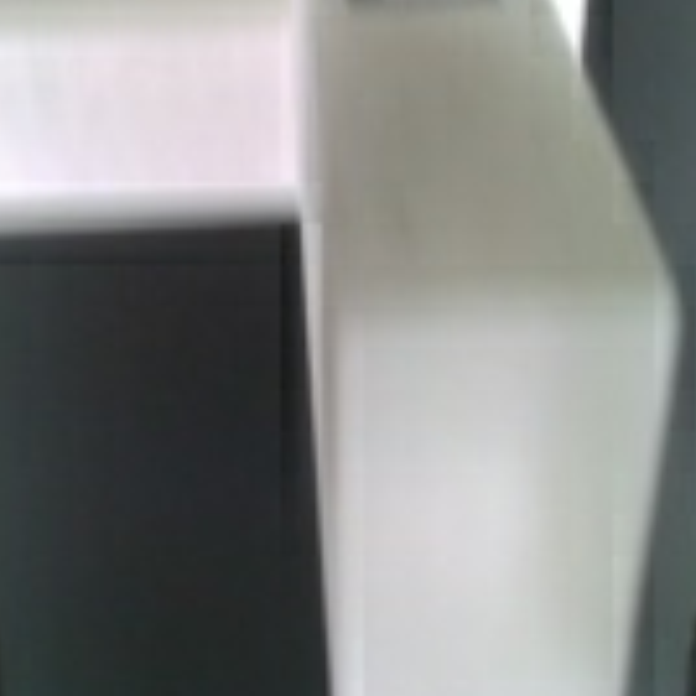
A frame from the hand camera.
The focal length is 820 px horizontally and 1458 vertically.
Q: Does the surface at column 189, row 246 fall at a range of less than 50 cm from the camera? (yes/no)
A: Yes.
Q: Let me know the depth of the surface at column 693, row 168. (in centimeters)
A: 24.7 cm.
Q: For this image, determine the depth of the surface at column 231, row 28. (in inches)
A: 7.8 in.
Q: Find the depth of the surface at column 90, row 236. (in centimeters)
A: 24.4 cm.
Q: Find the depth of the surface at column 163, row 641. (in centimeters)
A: 30.6 cm.
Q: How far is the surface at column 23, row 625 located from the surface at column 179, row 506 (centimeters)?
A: 6.9 cm.
